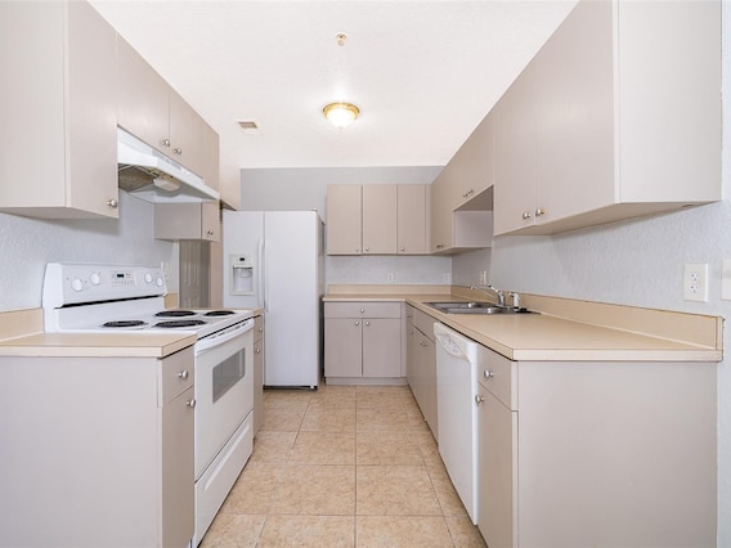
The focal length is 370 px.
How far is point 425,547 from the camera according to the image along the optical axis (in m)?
1.50

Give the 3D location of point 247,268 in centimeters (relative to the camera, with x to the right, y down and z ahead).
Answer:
(-113, -6, 343)

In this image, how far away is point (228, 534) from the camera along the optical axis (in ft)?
5.01

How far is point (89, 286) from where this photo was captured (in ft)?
5.17

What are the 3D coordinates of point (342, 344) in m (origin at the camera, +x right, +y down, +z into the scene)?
(-0.23, 0.69, 3.60)

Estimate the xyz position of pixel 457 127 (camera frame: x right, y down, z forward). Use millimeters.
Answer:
(789, -1266, 3215)

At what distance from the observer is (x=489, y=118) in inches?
80.5

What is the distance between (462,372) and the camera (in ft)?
5.16

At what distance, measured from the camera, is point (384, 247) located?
154 inches

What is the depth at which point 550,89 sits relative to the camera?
1.44 metres

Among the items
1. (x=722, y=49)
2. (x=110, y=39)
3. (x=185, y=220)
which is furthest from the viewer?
(x=185, y=220)

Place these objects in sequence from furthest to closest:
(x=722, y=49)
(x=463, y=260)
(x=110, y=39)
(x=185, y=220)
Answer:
(x=463, y=260) > (x=185, y=220) > (x=110, y=39) > (x=722, y=49)

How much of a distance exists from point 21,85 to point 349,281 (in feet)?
10.8

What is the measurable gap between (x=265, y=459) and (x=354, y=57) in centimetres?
245

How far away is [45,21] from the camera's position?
114 centimetres

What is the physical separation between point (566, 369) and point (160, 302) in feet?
6.95

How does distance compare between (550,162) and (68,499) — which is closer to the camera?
(68,499)

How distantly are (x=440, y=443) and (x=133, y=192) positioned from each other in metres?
2.19

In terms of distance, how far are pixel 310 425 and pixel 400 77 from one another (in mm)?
2484

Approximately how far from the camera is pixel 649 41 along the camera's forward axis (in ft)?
3.59

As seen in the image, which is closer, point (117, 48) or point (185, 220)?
point (117, 48)

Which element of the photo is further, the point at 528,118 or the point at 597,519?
the point at 528,118

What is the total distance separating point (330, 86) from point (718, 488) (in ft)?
8.78
